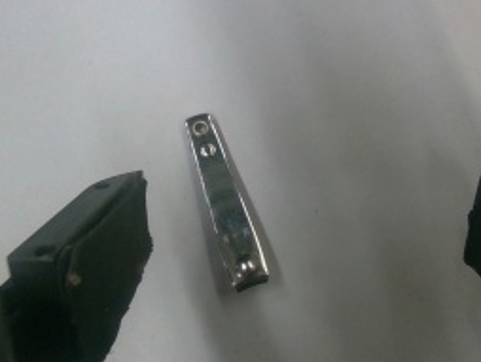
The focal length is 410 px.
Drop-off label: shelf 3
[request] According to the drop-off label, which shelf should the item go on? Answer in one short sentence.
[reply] The item should go on shelf 3.
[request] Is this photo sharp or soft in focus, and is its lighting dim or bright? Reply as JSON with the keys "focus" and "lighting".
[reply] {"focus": "soft", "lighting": "dim"}
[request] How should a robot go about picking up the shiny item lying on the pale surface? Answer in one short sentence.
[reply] Grip it gently across its narrow sides near the middle, since the smooth metal could slip.
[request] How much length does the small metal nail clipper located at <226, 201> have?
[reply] 2 inches
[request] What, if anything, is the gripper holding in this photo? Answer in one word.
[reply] Nothing
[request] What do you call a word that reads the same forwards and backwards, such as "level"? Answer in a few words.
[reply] A palindrome
